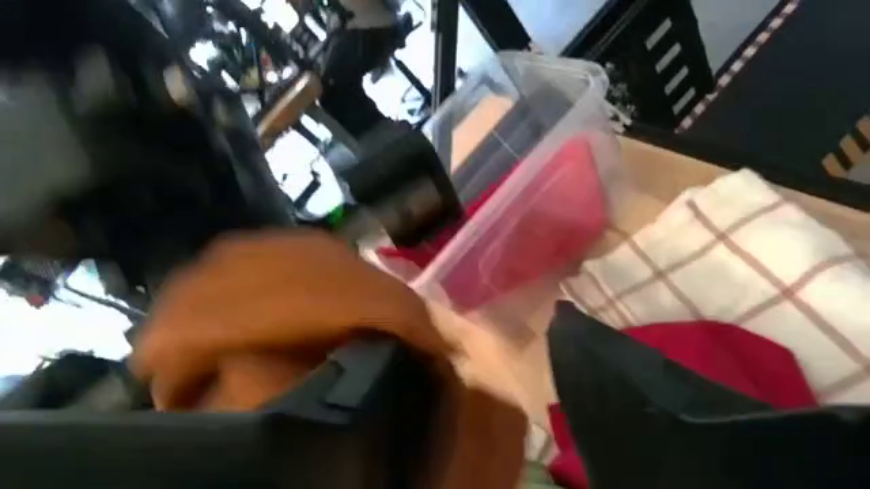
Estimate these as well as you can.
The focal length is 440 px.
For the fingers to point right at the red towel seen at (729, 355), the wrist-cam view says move down.
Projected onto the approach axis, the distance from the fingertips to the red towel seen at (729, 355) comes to 0.15 m.
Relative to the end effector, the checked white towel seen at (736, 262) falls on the right.
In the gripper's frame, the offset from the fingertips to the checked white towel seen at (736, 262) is 0.22 m to the right, 0.07 m down and 0.22 m forward.
